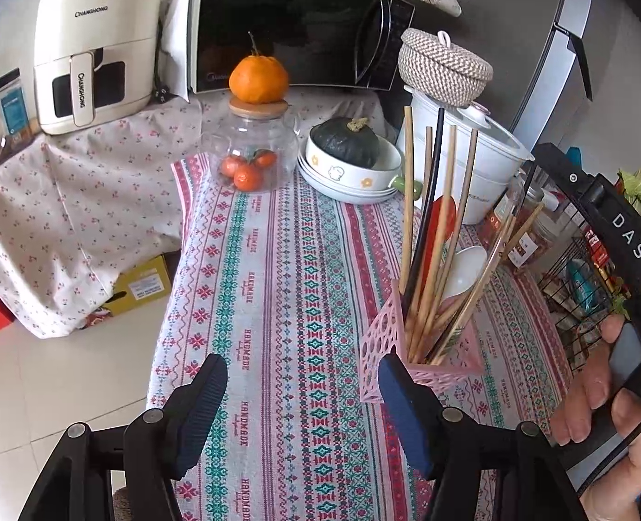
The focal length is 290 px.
Seen from the camera, which is farther off, pixel (x=521, y=327) or pixel (x=482, y=390)?
A) pixel (x=482, y=390)
B) pixel (x=521, y=327)
=> B)
Distance of pixel (x=157, y=114) relative to the striped runner at (x=276, y=297)?
A) 63.0cm
B) 38.8cm
C) 23.9cm
D) 14.7cm
=> B)
From this vantage point, how far off is the striped runner at (x=276, y=297)?
A) 58.1cm
B) 30.1cm
=> B)
